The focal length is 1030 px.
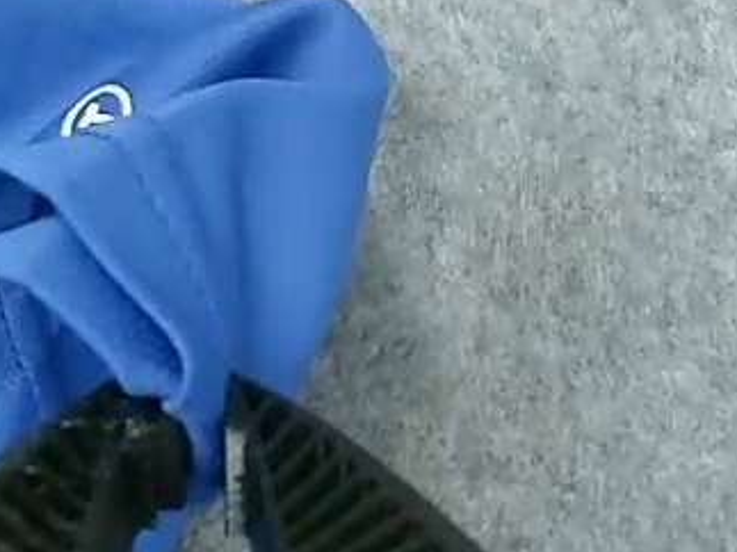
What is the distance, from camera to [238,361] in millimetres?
148

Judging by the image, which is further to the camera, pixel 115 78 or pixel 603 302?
pixel 603 302

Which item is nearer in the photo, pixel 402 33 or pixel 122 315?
pixel 122 315

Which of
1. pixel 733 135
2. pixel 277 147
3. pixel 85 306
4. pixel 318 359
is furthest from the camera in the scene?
pixel 733 135

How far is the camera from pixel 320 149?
0.540 ft

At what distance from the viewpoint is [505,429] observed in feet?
0.715

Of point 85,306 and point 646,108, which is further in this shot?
point 646,108

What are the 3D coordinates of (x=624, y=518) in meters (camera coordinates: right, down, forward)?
(0.053, 0.050, 0.224)

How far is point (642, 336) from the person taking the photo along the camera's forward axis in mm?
235

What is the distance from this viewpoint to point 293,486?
0.113m

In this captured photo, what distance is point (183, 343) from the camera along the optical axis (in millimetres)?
133

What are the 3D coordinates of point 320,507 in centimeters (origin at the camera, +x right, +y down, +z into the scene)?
(-0.5, 2.4, 10.8)

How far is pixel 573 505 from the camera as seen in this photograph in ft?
0.723

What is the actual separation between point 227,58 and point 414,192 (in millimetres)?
63

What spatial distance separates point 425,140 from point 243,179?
0.256 feet

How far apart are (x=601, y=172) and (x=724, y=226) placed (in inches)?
1.30

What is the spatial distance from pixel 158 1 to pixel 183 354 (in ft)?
0.235

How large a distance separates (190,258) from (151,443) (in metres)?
0.030

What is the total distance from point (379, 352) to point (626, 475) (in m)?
0.060

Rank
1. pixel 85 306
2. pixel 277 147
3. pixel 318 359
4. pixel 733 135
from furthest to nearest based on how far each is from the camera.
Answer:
pixel 733 135 → pixel 318 359 → pixel 277 147 → pixel 85 306

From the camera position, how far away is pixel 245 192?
0.508ft

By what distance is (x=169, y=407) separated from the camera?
128 mm

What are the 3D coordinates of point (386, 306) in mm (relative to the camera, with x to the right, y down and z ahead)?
(4, 6, 214)
